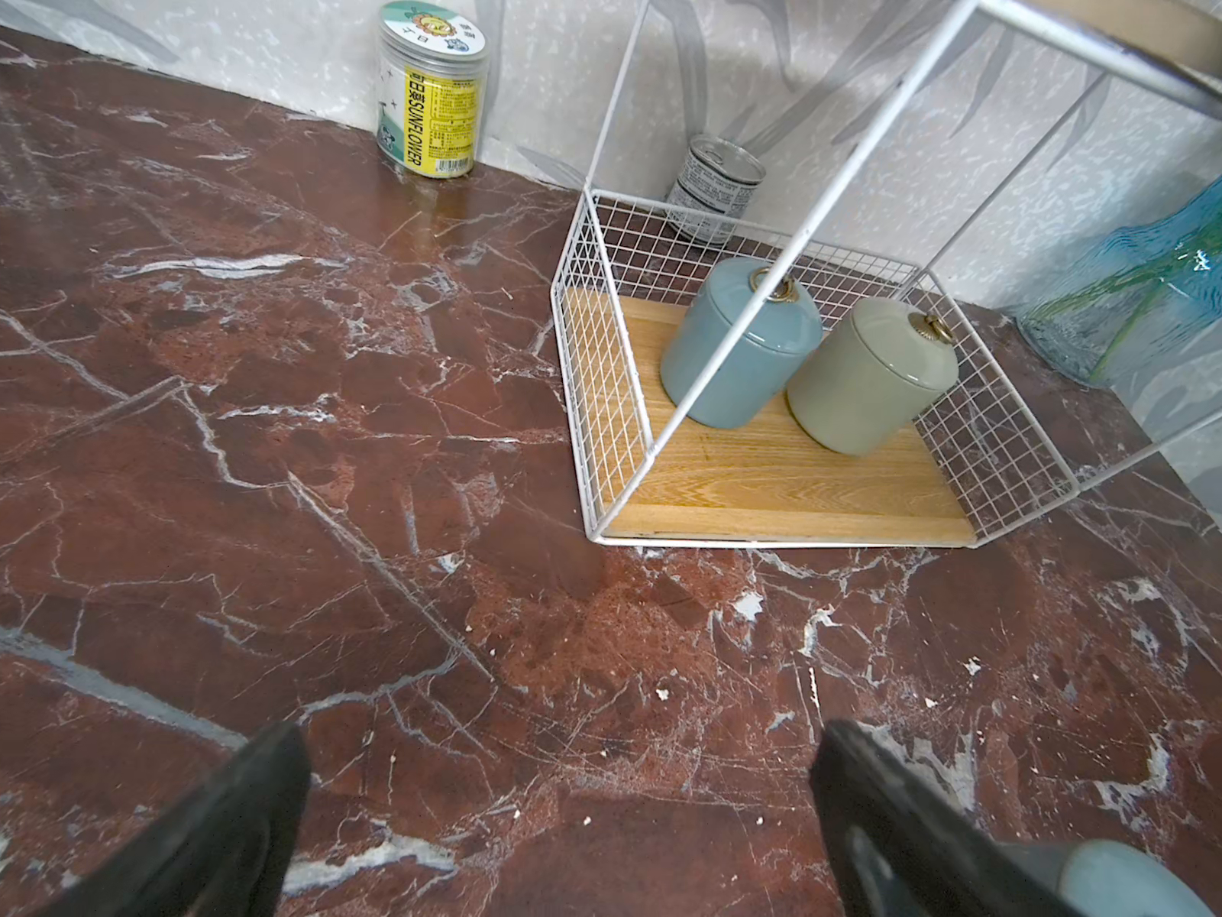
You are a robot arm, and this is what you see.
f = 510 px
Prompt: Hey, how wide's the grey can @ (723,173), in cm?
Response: 6.6 centimeters.

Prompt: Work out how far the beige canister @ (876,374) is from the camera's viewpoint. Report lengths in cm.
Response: 31.3 centimeters.

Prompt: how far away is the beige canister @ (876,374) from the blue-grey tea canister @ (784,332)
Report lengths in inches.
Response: 3.0 inches.

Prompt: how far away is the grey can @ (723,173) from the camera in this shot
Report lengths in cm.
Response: 44.7 centimeters.

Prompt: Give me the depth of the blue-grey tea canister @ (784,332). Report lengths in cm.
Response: 28.3 centimeters.

